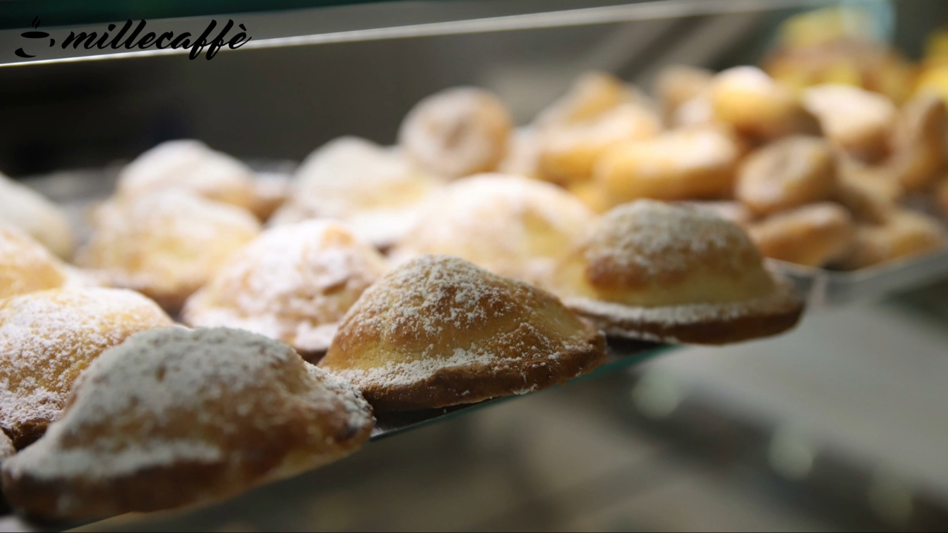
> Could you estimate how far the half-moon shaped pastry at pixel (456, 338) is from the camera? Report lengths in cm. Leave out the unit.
35.7
